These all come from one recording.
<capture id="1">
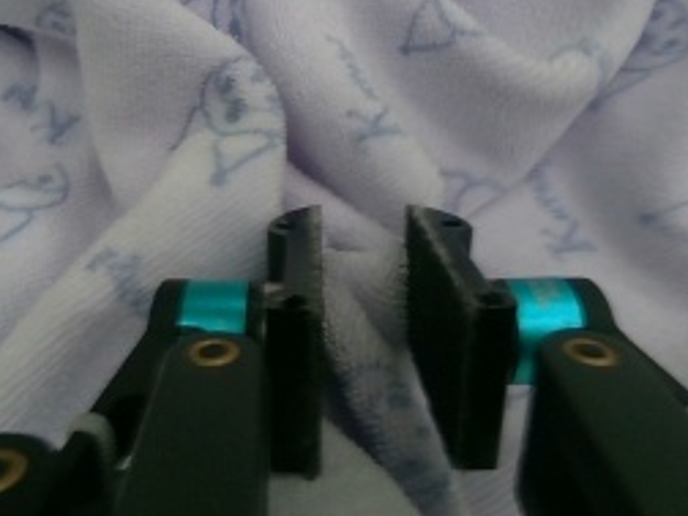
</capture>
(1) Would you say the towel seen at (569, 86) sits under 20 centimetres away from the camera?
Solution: Yes
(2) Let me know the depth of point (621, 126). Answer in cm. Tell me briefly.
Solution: The distance between the lens and point (621, 126) is 13 centimetres.
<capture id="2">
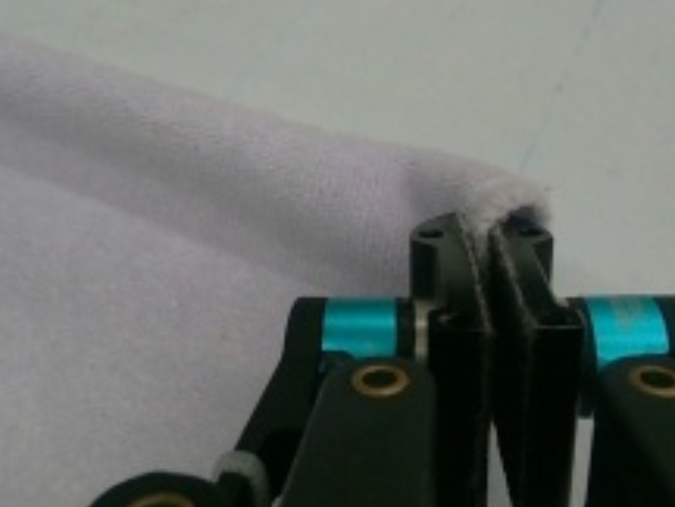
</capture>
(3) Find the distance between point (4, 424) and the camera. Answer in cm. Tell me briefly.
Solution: In camera coordinates, point (4, 424) has a depth of 12 centimetres.
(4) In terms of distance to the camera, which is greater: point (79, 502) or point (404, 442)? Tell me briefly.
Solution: As for point (79, 502) and point (404, 442), the farther away is point (79, 502).
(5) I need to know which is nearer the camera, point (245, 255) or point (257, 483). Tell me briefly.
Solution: Checking point (245, 255) against point (257, 483), the one with less depth is point (257, 483).
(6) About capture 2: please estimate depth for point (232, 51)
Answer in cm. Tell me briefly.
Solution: The estimated depth of point (232, 51) from the camera is 17 centimetres.
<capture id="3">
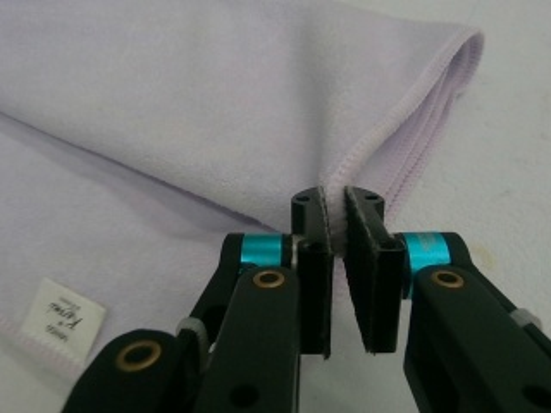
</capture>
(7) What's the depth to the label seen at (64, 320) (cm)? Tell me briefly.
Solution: The label seen at (64, 320) is at a depth of 13 centimetres.
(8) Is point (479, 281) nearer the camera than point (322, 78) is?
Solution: Yes
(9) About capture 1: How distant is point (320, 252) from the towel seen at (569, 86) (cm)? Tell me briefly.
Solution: The 3D distance between the towel seen at (569, 86) and point (320, 252) comes to 7 centimetres.
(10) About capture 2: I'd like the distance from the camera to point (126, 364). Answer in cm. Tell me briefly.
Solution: Along the camera's viewing axis, point (126, 364) is 13 centimetres out.
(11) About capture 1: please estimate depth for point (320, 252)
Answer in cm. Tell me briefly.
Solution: The distance between the lens and point (320, 252) is 9 centimetres.
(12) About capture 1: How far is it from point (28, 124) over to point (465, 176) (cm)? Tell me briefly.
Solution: In the real scene, point (28, 124) and point (465, 176) are separated by 11 centimetres, point to point.
